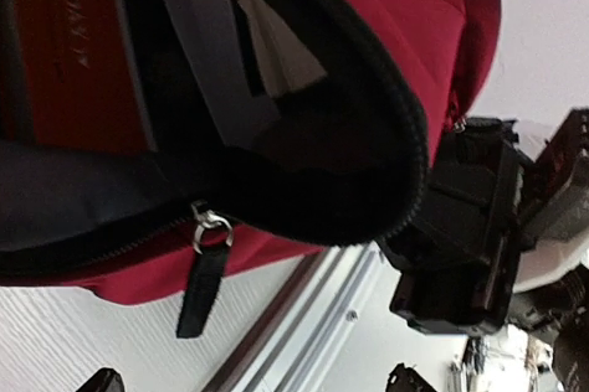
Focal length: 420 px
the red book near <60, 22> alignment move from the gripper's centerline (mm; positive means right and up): [-82, +78]
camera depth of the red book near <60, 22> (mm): 150
